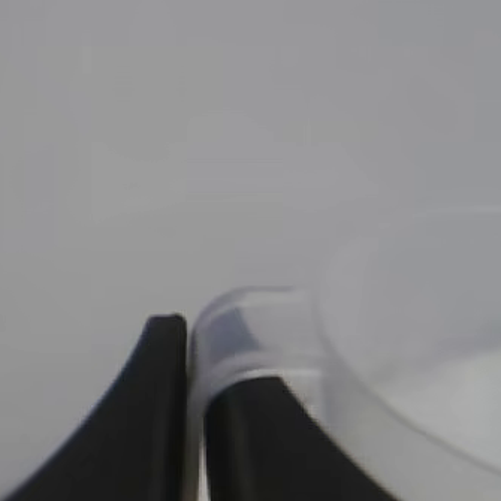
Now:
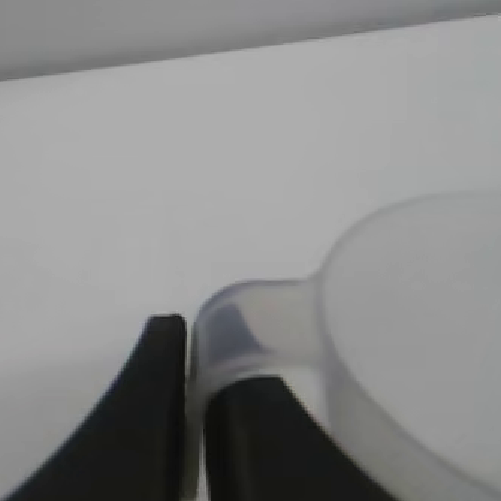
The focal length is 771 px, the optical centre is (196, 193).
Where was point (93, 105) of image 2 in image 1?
out of view
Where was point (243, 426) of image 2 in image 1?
on the gripper
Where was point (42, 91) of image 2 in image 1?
out of view
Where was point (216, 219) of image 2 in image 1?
out of view
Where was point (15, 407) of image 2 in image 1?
out of view
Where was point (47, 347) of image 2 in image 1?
out of view
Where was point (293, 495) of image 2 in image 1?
on the gripper
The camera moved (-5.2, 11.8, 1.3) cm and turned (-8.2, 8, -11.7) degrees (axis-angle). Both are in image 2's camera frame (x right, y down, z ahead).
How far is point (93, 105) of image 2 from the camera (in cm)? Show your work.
Match in image 1: out of view, so can't triangulate
Depth by eye ≈ 33.4 cm
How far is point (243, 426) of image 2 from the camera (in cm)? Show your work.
Match in image 1: it moves with the camera, so can't triangulate
Depth by eye ≈ 8.7 cm
